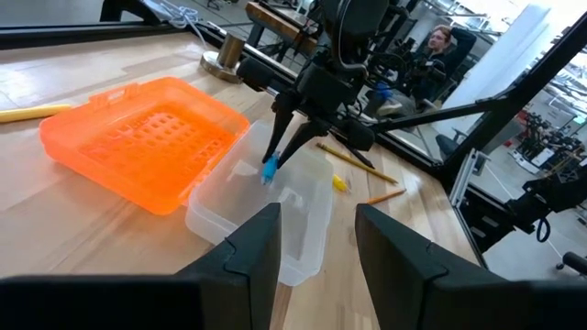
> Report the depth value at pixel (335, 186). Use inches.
Depth: 19in.
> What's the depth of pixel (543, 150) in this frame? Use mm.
3807mm, roughly.
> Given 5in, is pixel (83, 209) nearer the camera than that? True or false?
False.
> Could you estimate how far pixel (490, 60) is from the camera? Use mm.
It's roughly 3665mm from the lens.
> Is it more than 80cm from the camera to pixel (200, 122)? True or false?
False.
